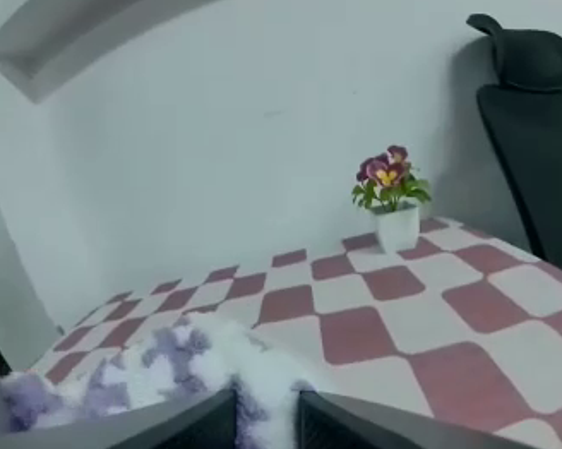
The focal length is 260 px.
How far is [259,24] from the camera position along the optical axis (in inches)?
19.18

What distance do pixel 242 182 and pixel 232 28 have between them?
0.334m

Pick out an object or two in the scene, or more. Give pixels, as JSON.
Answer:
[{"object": "towel", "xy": [127, 357]}]

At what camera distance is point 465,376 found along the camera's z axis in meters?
0.147

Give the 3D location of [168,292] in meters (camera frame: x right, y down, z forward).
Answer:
(-0.227, 0.133, 0.480)

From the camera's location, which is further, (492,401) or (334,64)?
(334,64)

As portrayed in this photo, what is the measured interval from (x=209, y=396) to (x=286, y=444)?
41 mm

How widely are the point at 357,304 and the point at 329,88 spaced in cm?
43.9

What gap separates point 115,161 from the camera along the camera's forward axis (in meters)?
0.552

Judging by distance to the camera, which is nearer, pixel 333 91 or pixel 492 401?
pixel 492 401

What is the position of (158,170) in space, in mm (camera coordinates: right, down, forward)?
(-275, -128, 555)

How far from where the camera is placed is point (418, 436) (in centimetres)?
5.7

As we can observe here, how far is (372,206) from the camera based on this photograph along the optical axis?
0.402 metres

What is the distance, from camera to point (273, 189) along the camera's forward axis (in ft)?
1.834

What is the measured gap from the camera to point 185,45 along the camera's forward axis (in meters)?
0.497

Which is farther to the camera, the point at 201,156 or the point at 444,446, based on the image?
the point at 201,156

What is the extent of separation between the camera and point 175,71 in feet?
1.672

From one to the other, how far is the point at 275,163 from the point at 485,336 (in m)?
0.471
